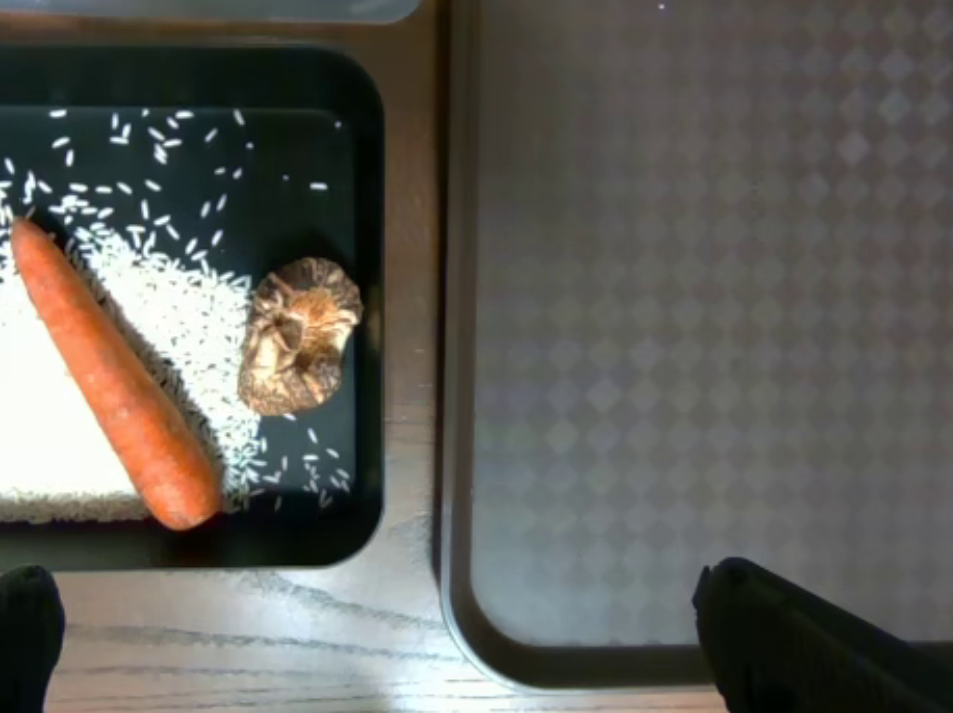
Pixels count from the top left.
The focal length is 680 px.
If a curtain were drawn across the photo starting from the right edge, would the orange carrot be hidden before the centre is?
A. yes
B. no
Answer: B
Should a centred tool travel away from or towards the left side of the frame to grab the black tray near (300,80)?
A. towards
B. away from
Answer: A
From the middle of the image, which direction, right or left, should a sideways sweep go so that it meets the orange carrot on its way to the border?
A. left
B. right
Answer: A
